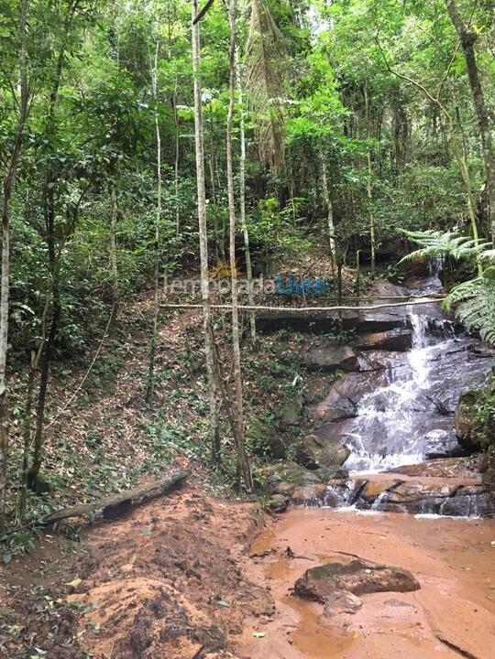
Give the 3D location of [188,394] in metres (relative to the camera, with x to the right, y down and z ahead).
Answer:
(-1.39, 1.54, 10.88)

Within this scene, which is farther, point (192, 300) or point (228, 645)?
point (192, 300)

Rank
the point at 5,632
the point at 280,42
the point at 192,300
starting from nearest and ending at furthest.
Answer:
the point at 5,632 < the point at 280,42 < the point at 192,300

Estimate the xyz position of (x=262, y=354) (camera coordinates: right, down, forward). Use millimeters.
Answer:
(427, 711, 13070)

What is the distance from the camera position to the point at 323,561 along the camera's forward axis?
5.93 m

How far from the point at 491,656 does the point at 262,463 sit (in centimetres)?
610

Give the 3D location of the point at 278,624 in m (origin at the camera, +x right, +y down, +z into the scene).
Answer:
(0.30, 2.87, 4.49)

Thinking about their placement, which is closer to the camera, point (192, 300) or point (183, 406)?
point (183, 406)

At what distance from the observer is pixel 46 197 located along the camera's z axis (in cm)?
517

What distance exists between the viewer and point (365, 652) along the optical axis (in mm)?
3963

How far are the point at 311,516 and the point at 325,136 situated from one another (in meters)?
10.6

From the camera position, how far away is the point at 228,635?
417cm

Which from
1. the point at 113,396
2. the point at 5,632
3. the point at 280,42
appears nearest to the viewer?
the point at 5,632

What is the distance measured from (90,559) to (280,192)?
15566 mm

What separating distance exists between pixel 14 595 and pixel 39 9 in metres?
5.64

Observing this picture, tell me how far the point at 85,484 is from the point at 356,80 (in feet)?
59.1

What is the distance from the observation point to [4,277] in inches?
181

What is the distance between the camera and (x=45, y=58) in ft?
15.8

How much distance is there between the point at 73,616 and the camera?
3.96 metres

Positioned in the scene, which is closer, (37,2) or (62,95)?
(37,2)

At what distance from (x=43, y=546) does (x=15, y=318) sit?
384 cm

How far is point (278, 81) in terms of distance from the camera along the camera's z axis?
7.28 metres

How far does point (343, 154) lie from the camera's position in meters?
14.3
